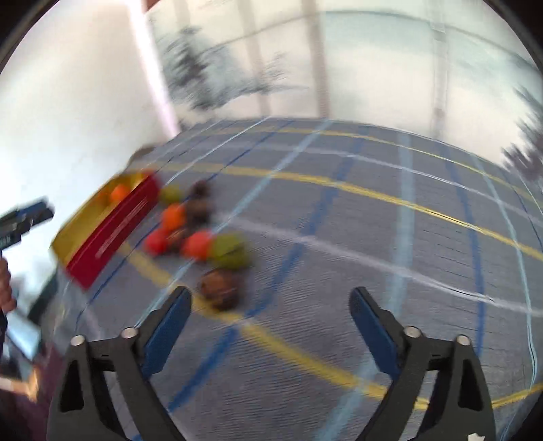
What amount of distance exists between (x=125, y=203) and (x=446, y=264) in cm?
43.1

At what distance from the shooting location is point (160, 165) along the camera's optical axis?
0.471 meters

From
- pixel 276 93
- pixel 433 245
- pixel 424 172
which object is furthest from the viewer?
pixel 276 93

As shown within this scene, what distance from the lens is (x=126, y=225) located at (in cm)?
27.2

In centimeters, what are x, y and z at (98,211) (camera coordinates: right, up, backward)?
(-38.5, 4.3, -35.0)

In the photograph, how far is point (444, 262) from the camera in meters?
0.162

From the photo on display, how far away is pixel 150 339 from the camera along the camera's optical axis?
62mm

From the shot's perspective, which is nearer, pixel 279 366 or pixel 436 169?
pixel 279 366

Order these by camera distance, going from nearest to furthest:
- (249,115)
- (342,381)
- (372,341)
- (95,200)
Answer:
1. (372,341)
2. (342,381)
3. (95,200)
4. (249,115)

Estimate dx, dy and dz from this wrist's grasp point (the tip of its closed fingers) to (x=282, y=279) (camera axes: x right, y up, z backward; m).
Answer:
(0.010, -0.009, -0.059)

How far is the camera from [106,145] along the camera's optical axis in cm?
120.4

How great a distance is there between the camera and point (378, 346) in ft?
0.225

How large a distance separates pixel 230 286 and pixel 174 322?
0.281ft

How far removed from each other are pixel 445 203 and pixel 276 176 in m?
0.265

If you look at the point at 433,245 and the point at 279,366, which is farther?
the point at 433,245

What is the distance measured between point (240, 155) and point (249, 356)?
36.6 centimetres

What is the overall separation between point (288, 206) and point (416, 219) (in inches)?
6.49

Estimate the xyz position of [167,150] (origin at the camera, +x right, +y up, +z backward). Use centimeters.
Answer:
(-32.0, 24.8, -55.7)

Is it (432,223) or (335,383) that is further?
(432,223)

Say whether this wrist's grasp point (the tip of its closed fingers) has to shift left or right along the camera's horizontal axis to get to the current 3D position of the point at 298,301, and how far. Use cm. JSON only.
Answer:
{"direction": "right", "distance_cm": 2.3}

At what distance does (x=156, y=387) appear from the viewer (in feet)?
0.397

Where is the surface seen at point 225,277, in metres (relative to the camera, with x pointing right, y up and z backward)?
(-0.038, -0.040, -0.172)

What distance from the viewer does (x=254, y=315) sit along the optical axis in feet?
0.547

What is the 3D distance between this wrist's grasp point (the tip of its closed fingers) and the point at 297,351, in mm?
60

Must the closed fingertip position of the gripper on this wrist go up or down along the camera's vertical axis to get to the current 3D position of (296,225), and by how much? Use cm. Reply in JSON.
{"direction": "up", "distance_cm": 4.2}

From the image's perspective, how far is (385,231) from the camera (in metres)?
0.208

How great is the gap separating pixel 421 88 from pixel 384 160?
57.0 centimetres
